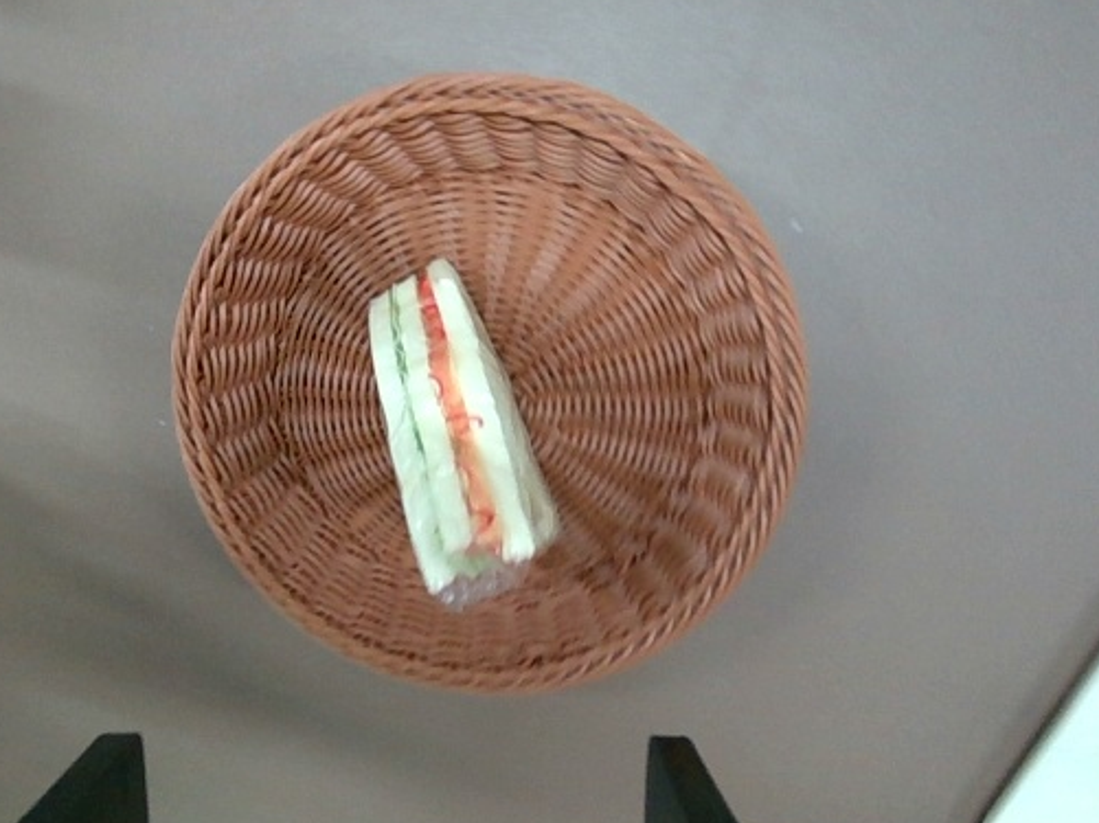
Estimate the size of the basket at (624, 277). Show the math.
True size ≈ 28.6 cm
Opposite edges: (176, 382), (803, 382)
Size in the image = 803 − 176 = 627 px
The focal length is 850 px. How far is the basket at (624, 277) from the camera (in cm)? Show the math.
Depth = focal length × true size / size in the image = 850 × 28.6 / 627 = 38.8 cm
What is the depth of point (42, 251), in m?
0.445
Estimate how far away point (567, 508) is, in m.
0.448
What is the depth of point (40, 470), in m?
0.489
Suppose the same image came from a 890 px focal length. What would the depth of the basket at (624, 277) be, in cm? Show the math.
Depth = focal length × true size / size in the image = 890 × 28.6 / 627 = 40.6 cm
